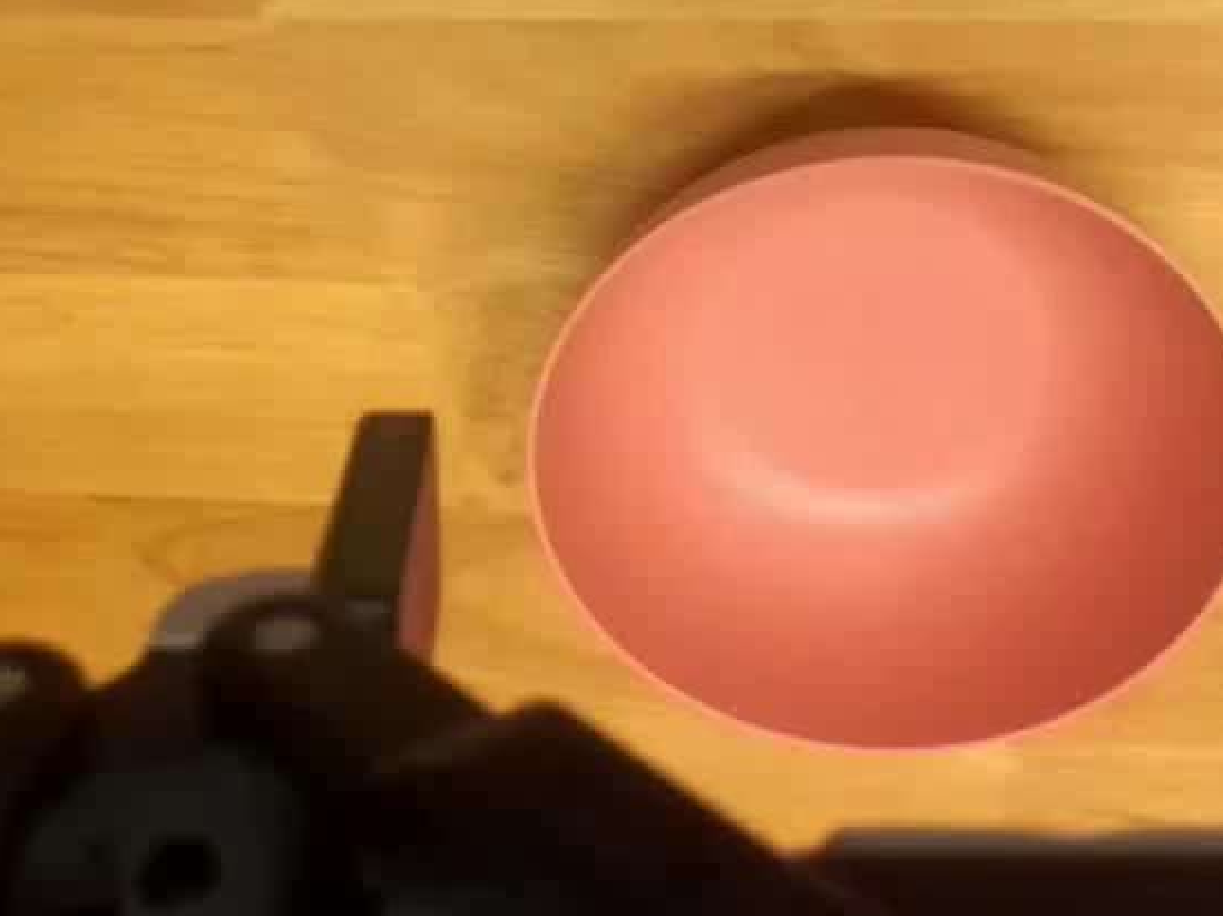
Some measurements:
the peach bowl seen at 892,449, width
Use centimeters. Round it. The real-world width of the peach bowl seen at 892,449 is close to 17 cm.
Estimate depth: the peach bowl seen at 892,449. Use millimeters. Measured from the camera, the peach bowl seen at 892,449 is 456 mm away.
